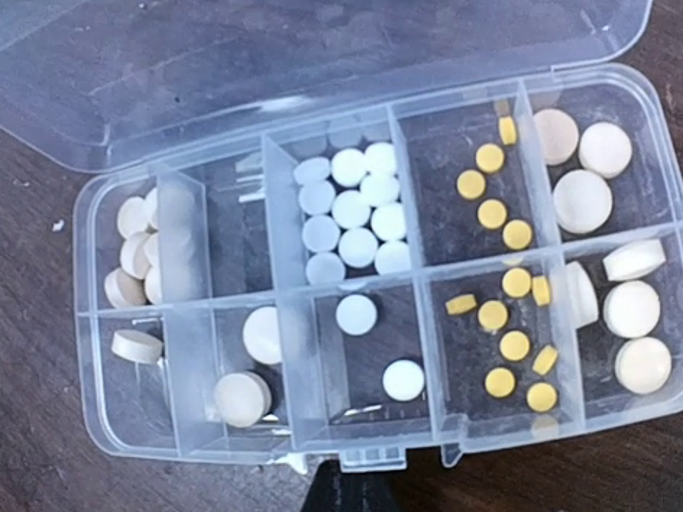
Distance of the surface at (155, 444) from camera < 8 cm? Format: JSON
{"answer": false}
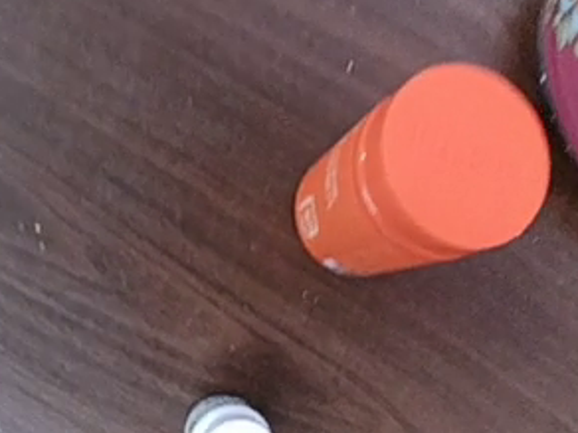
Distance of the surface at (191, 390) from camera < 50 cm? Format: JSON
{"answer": true}
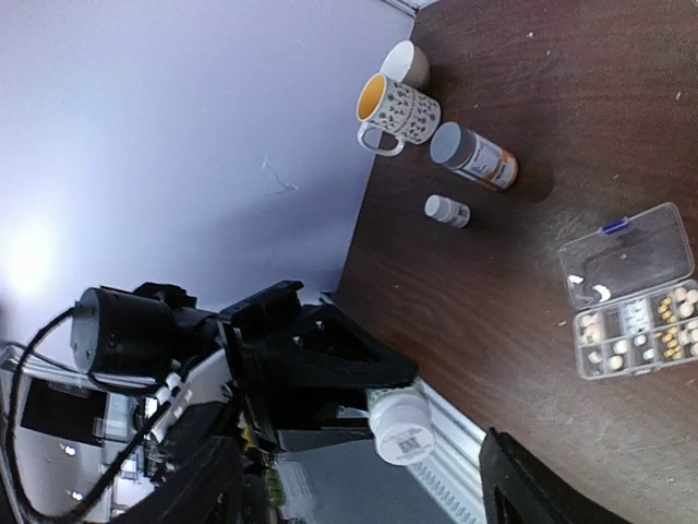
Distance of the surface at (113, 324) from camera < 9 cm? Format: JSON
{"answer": false}
